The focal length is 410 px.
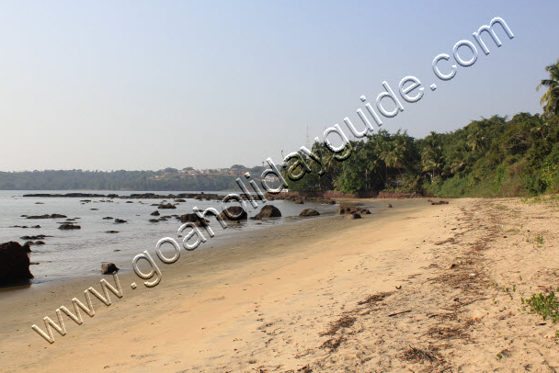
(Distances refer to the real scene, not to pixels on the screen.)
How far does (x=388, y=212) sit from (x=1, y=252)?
33916 mm

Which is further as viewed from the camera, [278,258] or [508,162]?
[508,162]

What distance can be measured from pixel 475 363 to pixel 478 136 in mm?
69962

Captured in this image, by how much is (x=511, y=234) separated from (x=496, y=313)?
25.1ft

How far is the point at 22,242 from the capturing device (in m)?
26.8

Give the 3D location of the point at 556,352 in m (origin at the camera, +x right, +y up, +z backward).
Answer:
(2.98, -1.79, -4.39)

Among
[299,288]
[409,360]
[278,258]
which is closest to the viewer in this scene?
[409,360]

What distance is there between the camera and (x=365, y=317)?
6.44 metres

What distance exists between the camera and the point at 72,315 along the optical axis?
393 inches

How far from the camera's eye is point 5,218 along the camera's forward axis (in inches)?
1974

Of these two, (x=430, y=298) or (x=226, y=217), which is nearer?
(x=430, y=298)

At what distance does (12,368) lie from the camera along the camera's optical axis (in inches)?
271

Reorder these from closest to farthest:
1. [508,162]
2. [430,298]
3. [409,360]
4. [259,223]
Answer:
[409,360] → [430,298] → [259,223] → [508,162]

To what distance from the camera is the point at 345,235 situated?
22.3 metres

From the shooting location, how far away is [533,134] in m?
42.5

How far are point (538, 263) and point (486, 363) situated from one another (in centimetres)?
468

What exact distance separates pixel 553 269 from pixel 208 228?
27.8 metres

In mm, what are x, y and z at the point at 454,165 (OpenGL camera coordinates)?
(29017, 3415, -67653)

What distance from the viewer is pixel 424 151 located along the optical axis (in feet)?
248

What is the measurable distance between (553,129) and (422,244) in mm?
30247

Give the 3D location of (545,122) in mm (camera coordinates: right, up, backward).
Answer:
(29144, 6988, -44530)

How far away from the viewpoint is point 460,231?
611 inches
